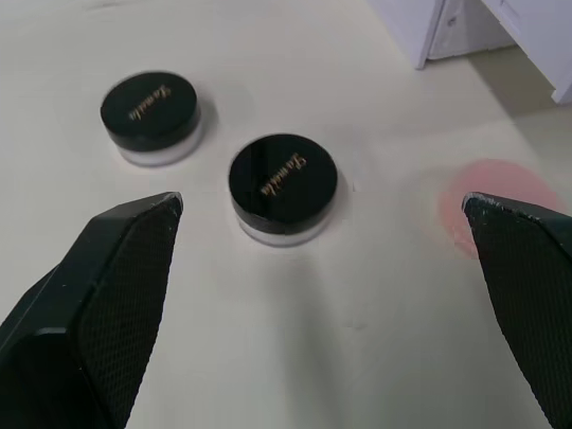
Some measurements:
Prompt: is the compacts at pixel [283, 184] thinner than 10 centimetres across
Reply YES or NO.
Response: YES

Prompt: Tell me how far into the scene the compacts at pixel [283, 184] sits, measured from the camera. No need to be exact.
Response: That's 21 centimetres.

